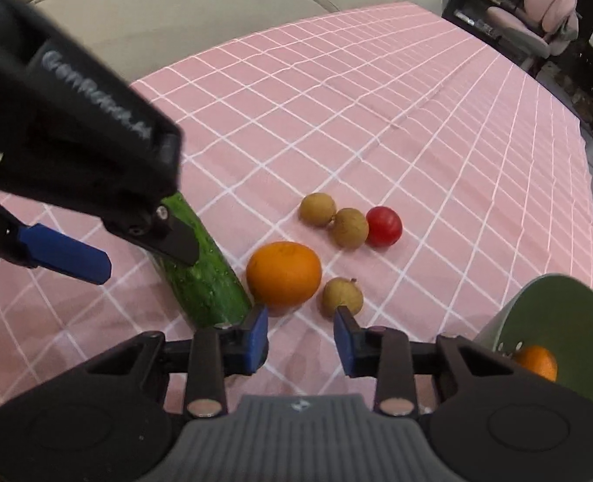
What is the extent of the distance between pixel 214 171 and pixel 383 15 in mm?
588

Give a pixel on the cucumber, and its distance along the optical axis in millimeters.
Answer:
(211,291), 160 millimeters

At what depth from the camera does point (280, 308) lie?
0.182 metres

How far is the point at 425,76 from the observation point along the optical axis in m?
0.419

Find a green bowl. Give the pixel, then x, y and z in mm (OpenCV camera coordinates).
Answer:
(569, 326), at (207, 66, 178)

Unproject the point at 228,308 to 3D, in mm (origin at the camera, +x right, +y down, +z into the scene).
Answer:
(-34, 34, 161)

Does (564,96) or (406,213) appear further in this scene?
(564,96)

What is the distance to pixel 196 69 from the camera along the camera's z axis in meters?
0.316

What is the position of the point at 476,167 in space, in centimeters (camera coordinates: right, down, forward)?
(20.4, -8.3, 32.5)

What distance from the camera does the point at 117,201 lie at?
0.078m

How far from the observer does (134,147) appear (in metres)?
0.061

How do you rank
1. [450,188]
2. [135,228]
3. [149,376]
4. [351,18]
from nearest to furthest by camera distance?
[149,376]
[135,228]
[450,188]
[351,18]

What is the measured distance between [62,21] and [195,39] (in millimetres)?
262

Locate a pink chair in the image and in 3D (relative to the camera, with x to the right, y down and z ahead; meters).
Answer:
[538,24], at (1.518, -1.355, 1.279)

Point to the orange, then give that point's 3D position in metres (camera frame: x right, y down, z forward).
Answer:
[284, 273], at (-0.007, 0.017, 0.173)

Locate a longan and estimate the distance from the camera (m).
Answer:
(343,295), 0.191 m

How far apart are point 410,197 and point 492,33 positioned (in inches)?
96.54

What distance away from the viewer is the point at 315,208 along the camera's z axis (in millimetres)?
227

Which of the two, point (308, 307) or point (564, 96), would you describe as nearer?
point (308, 307)

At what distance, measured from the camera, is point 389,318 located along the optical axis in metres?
0.210

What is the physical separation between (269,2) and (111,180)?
1.961 feet

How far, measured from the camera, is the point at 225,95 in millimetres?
299
